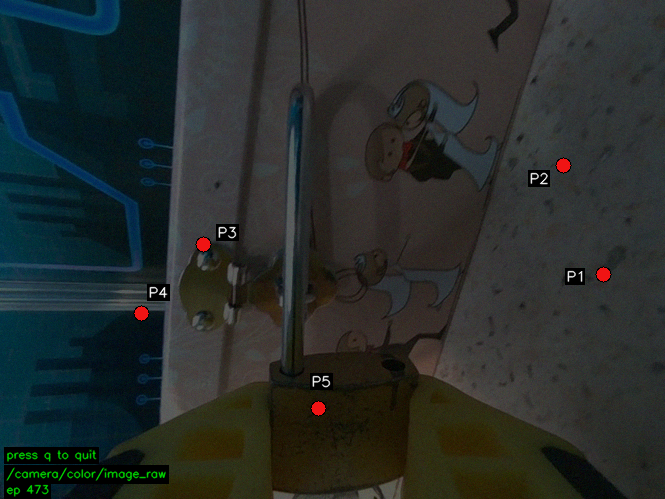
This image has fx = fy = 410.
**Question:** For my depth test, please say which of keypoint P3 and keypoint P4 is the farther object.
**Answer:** keypoint P4

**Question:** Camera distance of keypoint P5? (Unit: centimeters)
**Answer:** roughly 7.5 centimeters

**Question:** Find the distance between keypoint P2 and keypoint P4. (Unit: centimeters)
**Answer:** roughly 83.3 centimeters

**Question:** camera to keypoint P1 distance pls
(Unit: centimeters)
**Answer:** roughly 8.5 centimeters

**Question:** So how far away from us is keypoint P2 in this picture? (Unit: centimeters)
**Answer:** roughly 9.5 centimeters

